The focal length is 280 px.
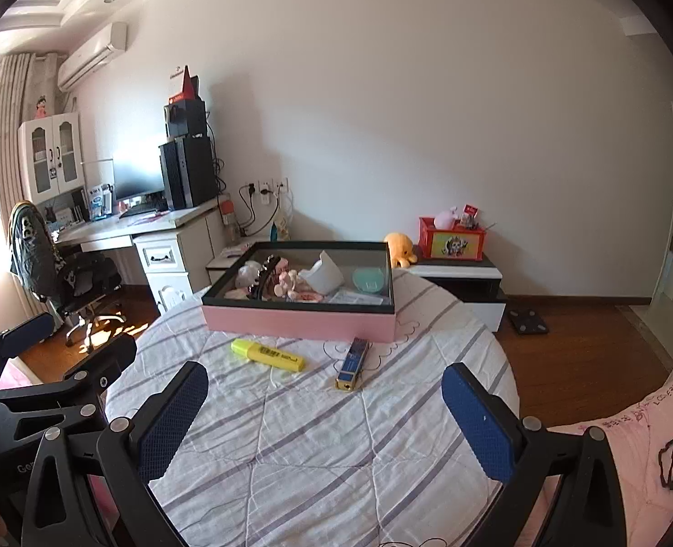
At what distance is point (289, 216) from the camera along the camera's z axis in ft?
5.191

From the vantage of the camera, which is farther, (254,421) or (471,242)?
(471,242)

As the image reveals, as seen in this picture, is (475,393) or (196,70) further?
(196,70)

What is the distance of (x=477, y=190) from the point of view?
140.5 cm

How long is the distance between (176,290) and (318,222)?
86.2cm

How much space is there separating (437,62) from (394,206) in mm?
898

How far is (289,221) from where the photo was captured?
1.596 meters

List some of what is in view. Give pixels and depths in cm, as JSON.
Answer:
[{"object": "pink-sided shallow box", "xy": [299, 322], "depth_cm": 37.6}, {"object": "yellow plastic highlighter pen", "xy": [268, 354], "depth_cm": 33.9}]

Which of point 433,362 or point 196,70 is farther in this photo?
point 196,70

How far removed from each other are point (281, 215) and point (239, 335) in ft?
3.875

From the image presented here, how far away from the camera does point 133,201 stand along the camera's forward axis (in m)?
1.586

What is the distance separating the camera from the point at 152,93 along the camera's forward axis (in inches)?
50.30

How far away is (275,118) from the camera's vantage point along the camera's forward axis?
1.348 m

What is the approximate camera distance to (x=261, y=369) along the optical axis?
33.1cm

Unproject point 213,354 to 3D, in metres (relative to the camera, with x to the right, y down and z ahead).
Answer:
(-0.170, 0.112, 0.352)

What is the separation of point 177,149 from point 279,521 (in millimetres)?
1463

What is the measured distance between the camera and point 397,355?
345 mm

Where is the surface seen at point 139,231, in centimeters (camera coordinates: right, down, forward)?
(-94.8, -21.8, 110.2)
